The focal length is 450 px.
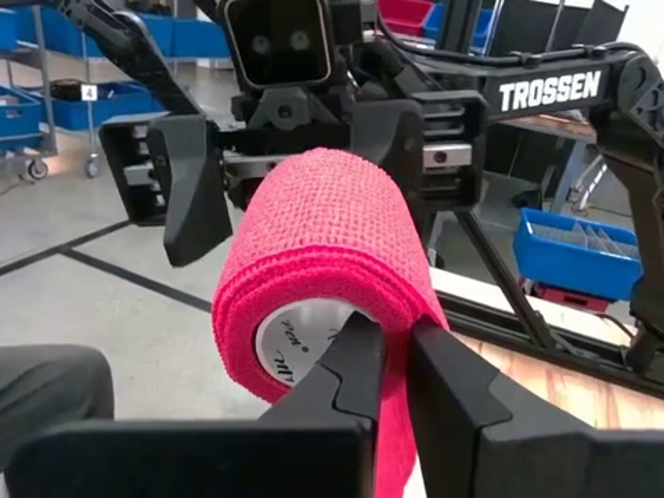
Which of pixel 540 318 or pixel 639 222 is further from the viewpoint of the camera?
pixel 540 318

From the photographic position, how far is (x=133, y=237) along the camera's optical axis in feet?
8.31

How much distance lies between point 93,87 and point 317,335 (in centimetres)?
362.4

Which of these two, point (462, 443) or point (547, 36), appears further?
point (547, 36)

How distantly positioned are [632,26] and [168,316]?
426.1cm

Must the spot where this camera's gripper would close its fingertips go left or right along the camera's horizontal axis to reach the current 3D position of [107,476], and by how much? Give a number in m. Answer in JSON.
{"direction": "left", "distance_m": 0.033}

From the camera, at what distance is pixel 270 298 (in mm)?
94

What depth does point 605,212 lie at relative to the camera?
3.95m

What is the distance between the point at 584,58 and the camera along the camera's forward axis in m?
0.36

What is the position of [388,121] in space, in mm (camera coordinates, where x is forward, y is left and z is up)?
(189, -24, 54)

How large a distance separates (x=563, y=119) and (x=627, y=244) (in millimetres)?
655

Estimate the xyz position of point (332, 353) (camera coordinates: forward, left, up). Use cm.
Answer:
(7.9, 0.0, -1.8)

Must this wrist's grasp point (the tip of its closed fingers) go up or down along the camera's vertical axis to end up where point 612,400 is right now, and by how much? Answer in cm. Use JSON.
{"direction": "down", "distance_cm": 17.5}

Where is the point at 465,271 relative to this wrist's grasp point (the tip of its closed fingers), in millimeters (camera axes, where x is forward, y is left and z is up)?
(2450, -760, -114)

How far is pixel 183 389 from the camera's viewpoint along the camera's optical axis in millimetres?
1596

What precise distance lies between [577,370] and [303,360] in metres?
0.61

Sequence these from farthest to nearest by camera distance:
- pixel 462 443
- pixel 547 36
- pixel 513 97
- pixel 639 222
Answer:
pixel 547 36
pixel 639 222
pixel 513 97
pixel 462 443

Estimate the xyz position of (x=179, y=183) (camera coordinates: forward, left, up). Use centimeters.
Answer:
(17.4, 5.9, 2.5)

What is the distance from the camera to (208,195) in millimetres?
185

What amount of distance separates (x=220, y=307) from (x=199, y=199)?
8.6 cm

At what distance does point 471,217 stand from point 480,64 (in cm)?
26.8

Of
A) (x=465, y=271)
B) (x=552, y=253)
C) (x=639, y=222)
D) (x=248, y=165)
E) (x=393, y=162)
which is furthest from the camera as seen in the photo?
(x=465, y=271)

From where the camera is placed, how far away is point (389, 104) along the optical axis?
19.1cm

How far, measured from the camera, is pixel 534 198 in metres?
2.94

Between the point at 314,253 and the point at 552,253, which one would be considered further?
the point at 552,253

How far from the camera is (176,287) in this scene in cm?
215.3

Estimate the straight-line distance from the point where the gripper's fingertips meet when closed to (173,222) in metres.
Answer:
0.09
